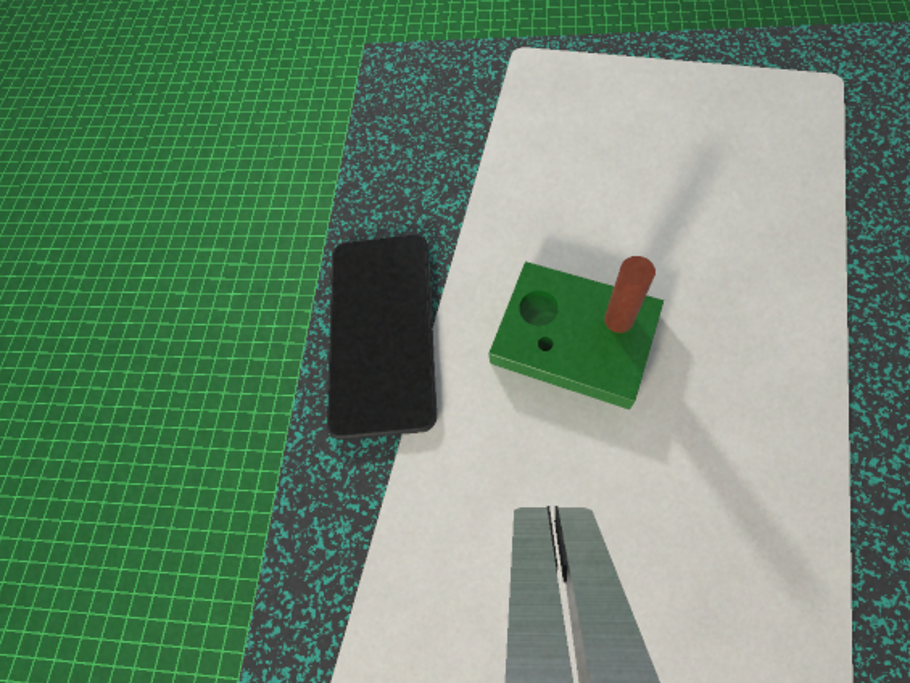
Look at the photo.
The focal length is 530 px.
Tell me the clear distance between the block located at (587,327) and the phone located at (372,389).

1.6 inches.

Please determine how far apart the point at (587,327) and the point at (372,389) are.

6.0 inches.

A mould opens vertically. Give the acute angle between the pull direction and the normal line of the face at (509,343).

0 deg.

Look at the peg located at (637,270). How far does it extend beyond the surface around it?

2.6 inches.

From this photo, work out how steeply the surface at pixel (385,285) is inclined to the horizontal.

0 deg.

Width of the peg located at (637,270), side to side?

0.8 inches.

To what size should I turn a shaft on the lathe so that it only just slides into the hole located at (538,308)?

1.1 inches.

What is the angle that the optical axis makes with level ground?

66 deg.

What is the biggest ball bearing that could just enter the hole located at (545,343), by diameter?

0.4 inches.

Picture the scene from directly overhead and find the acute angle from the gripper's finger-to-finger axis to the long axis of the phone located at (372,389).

85 deg.

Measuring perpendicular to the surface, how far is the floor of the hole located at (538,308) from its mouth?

0.3 inches.

